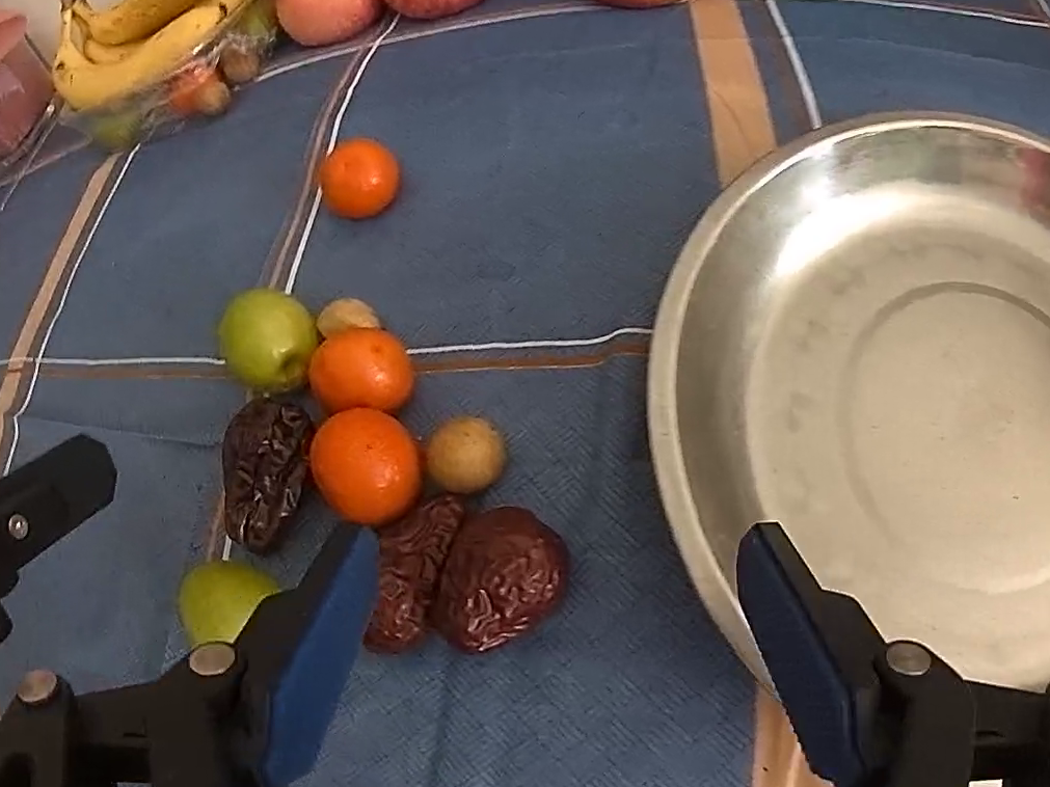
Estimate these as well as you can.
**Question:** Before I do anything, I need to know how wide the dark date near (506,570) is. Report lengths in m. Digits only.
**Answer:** 0.032

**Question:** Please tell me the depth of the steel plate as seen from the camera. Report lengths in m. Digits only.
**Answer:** 0.191

